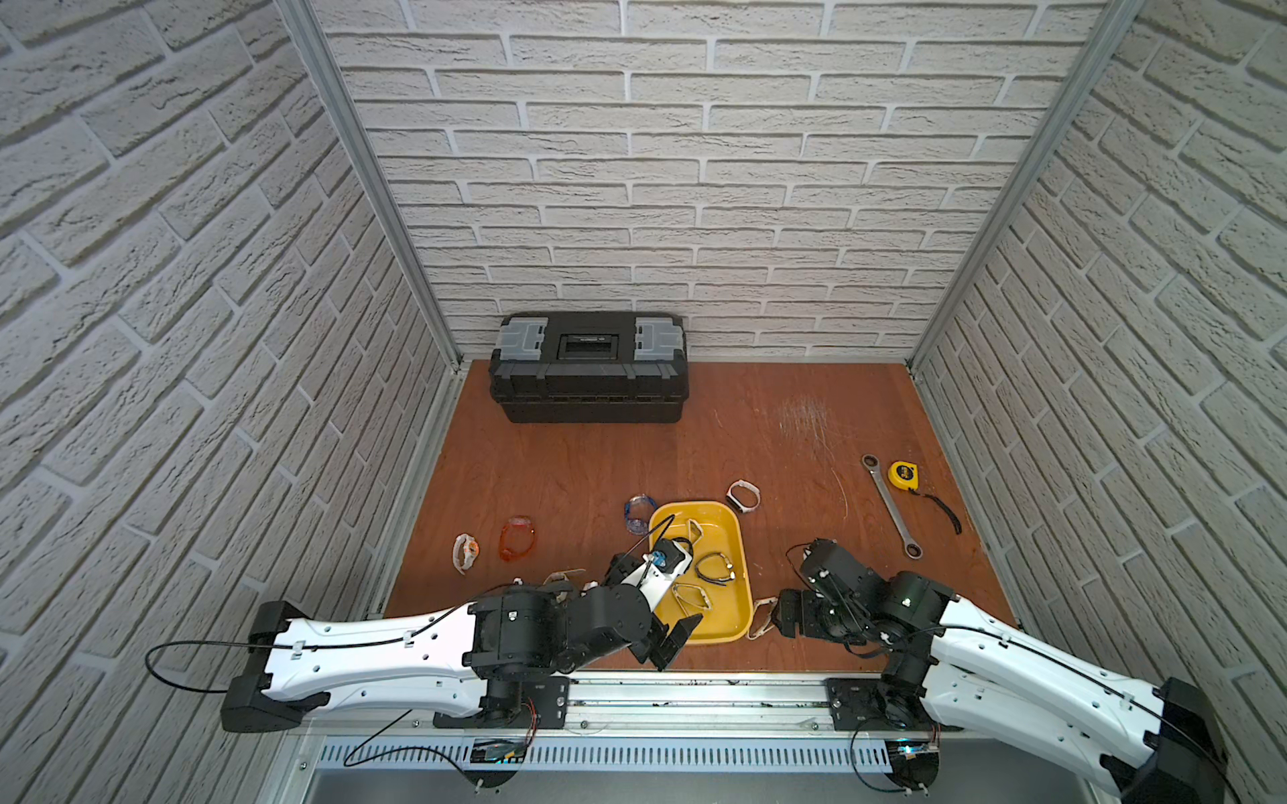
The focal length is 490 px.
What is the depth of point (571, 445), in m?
1.065
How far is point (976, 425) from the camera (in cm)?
104.4
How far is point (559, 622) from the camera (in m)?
0.506
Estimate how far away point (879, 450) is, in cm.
106.5
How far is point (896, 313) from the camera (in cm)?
116.9
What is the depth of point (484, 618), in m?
0.484
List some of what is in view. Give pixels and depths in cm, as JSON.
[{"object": "silver ratchet wrench", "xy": [871, 461], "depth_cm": 104.0}, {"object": "yellow tape measure", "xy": [904, 475], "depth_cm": 99.5}, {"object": "black plastic toolbox", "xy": [547, 368], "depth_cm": 97.8}]
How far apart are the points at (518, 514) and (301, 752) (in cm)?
45.8
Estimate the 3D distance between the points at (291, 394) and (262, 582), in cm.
26.6
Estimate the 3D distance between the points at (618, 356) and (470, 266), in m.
0.399
